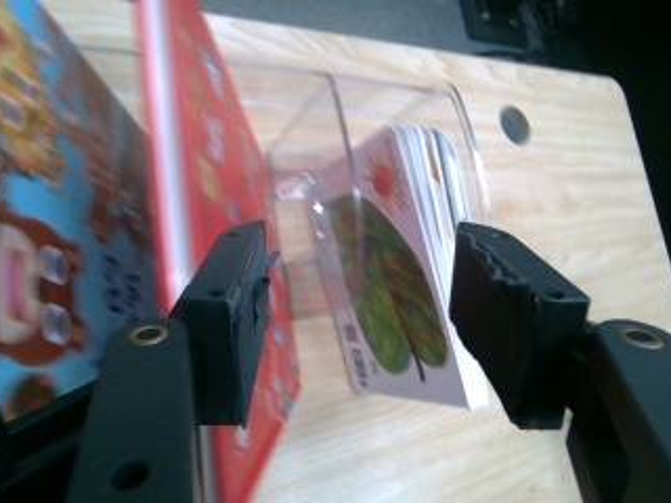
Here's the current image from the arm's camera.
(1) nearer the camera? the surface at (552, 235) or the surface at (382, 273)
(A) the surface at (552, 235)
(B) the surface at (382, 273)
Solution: B
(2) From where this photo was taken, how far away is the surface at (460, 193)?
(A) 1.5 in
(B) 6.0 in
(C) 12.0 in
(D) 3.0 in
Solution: C
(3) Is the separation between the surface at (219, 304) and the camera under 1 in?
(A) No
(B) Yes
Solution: A
